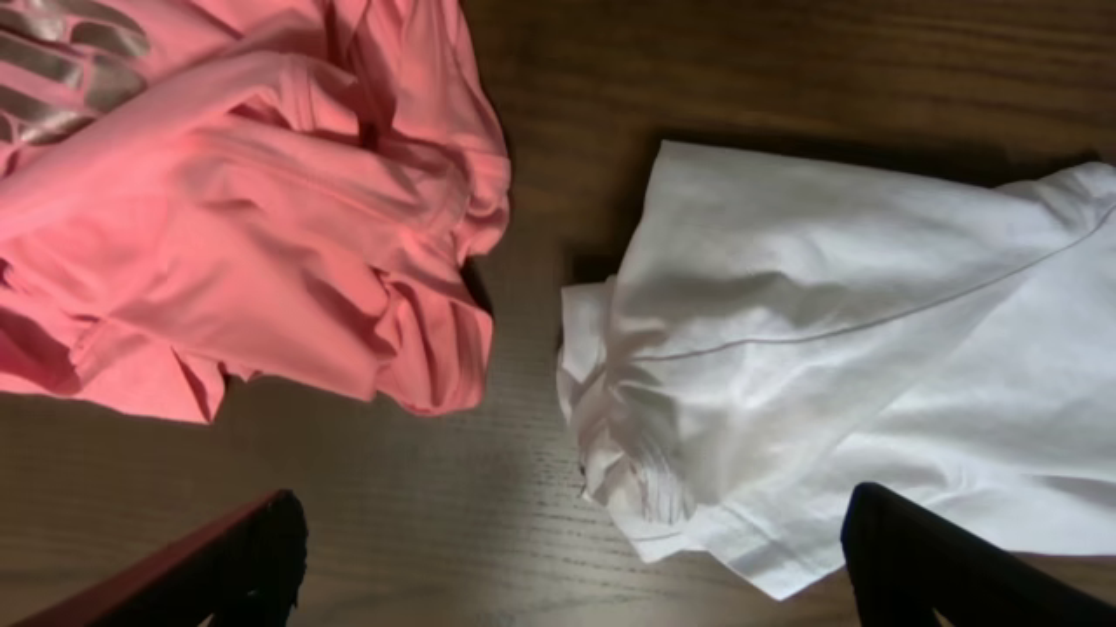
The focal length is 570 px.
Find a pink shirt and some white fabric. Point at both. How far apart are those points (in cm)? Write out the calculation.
Pink shirt: at (241, 227), depth ≈ 20.1 cm
White fabric: at (843, 333), depth ≈ 21.1 cm
Difference in the image plane ≈ 22.3 cm
Depth difference = 21.1 - 20.1 = 1.0 cm
Total distance = sqrt(difference in the image plane^2 + depth difference^2) = sqrt(22.3^2 + 1.0^2) = 22.3 cm
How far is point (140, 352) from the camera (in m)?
0.240
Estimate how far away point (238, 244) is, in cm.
20.6
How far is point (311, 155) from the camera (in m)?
0.192
